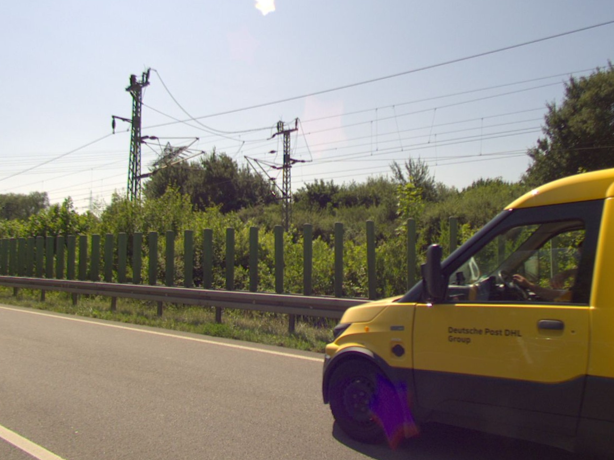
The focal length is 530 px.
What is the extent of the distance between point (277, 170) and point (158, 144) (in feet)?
37.3

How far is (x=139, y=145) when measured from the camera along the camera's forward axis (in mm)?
29547

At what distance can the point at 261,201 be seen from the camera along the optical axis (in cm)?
5913

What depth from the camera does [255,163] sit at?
119 ft

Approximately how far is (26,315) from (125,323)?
318 centimetres

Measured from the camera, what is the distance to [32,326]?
10.7 m

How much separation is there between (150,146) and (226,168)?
31.0 m

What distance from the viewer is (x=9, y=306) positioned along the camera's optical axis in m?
15.1

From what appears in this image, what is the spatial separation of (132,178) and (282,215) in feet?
66.6

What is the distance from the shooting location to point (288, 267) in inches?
505

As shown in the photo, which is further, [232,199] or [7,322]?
[232,199]

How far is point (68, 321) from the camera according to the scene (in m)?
11.3

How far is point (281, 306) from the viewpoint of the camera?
29.5 feet

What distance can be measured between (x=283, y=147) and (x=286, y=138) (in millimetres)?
698

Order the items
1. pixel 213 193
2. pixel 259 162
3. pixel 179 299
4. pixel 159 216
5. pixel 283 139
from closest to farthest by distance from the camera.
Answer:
pixel 179 299 < pixel 159 216 < pixel 259 162 < pixel 283 139 < pixel 213 193

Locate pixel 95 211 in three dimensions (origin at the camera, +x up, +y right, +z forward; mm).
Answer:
(768, -8745, 21739)

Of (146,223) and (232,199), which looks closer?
(146,223)

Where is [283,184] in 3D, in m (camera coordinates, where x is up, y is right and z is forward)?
(3.30, -1.77, 39.48)

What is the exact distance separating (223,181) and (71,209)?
122 ft

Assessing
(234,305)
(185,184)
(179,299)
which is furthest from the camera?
(185,184)

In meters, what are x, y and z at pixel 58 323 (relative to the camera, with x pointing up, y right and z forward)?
(-1.94, -5.36, 11.22)

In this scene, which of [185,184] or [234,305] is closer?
[234,305]

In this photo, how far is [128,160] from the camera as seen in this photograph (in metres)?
29.4
